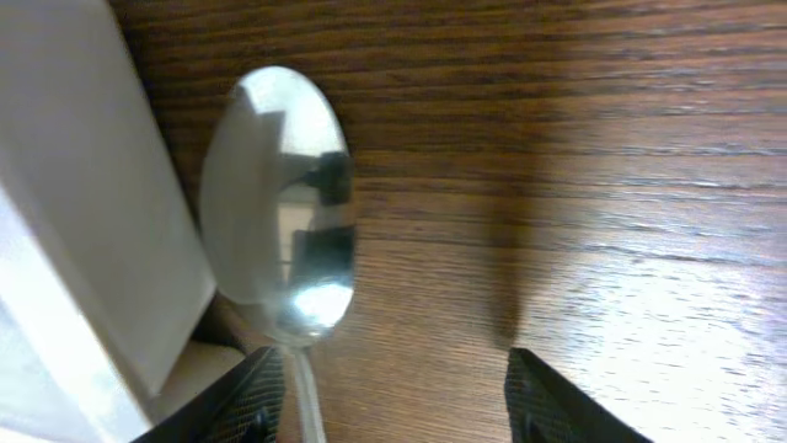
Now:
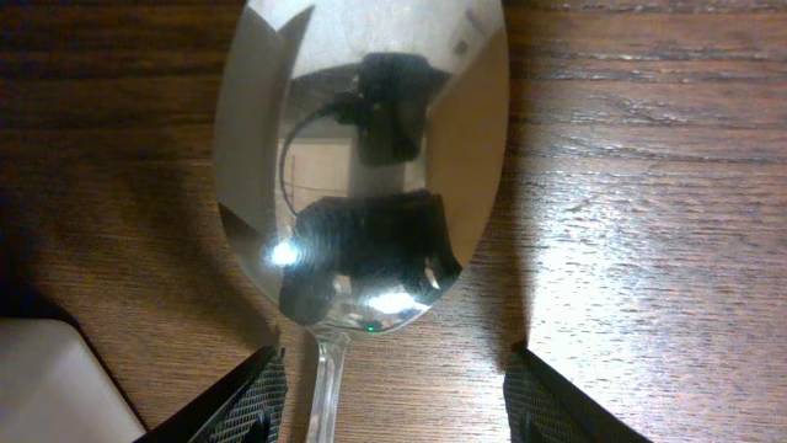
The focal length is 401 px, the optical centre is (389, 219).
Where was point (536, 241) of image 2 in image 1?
[548, 314]
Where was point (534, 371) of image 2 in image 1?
on the gripper
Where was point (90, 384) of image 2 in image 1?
hidden
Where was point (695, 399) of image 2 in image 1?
out of view
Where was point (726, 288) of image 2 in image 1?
[737, 371]
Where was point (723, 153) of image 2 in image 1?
[698, 253]
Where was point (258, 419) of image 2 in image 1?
on the gripper
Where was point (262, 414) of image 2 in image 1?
on the gripper
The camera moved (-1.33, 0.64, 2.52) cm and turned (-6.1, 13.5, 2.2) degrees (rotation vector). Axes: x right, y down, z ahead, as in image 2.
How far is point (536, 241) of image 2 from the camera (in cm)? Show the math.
In image 1: (548, 314)
Lens distortion: small
With the camera's turn undone = (548, 314) rotated by (6.1, -13.5, -2.2) degrees = (447, 261)
Shift in x = 447 − 536 = -89 px
Pixels from centre = 447 − 389 = 58 px
Depth = (focal length × move right − pixels from centre × move ahead) ÷ shift = (401 × (-1.33) − 58 × 2.52) ÷ (-89) = (-533.33 − 146.16) ÷ (-89) = -679.49 ÷ (-89) = 7.6 cm
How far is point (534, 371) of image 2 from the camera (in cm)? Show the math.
In image 1: it moves with the camera, so can't triangulate
Depth ≈ 7.8 cm
